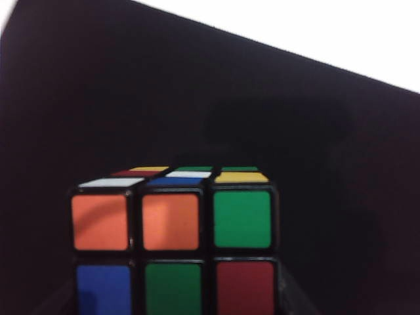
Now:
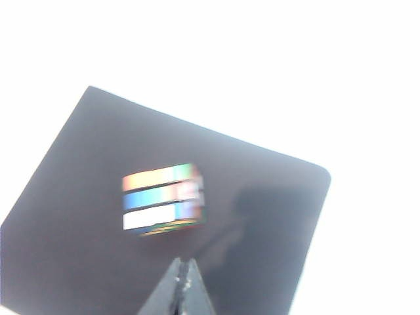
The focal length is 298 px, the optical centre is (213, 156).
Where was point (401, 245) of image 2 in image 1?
out of view
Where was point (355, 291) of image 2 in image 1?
out of view
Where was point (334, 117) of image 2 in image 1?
out of view
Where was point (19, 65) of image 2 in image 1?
out of view
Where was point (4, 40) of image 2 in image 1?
out of view
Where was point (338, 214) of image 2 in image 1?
out of view
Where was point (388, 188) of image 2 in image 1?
out of view
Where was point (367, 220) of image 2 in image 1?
out of view
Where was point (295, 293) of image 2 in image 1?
out of view
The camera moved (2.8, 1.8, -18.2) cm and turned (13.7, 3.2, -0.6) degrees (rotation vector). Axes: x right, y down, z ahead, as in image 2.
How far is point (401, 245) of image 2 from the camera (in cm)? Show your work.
Match in image 1: out of view, so can't triangulate
Depth by eye ~ 31.8 cm
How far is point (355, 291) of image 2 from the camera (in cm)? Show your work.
Match in image 1: out of view, so can't triangulate
Depth by eye ~ 31.0 cm
